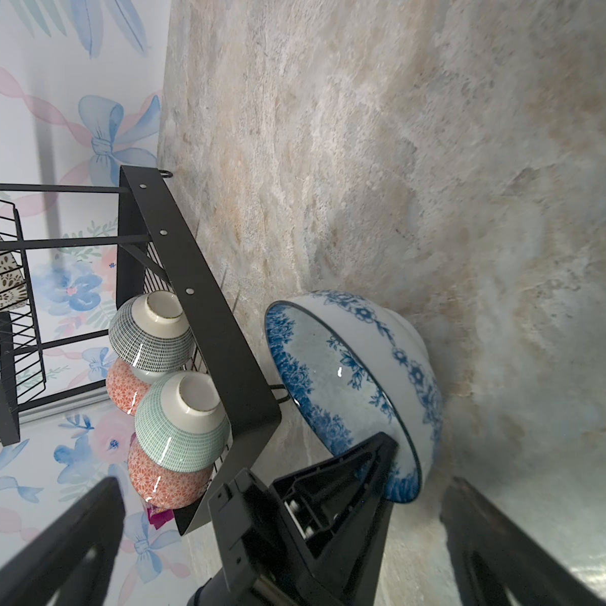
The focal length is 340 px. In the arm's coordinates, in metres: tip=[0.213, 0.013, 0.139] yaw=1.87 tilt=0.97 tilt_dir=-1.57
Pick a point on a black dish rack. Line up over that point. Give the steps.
Black dish rack: at (201, 294)
Going straight down, the gripper lands at: (505, 376)
Gap right in the image ~ -0.280 m
Gap up in the image ~ -0.002 m
Image right, in the arm's axes = (cos(yaw), sin(yaw)) = (cos(1.87), sin(1.87)) = (-0.295, 0.956)
Image up, in the arm's axes = (-sin(yaw), cos(yaw)) = (-0.956, -0.295)
Move = gap right * image right + gap up * image up = -0.280 * (-0.295, 0.956) + (-0.002) * (-0.956, -0.295) = (0.085, -0.267) m
Target = tip + move = (0.213, 0.013) + (0.085, -0.267) = (0.298, -0.254) m
Length of the move = sqrt(0.085**2 + (-0.267)**2) = 0.280 m
Lined up already (within 0.02 m)? 0.280 >= 0.02, so no
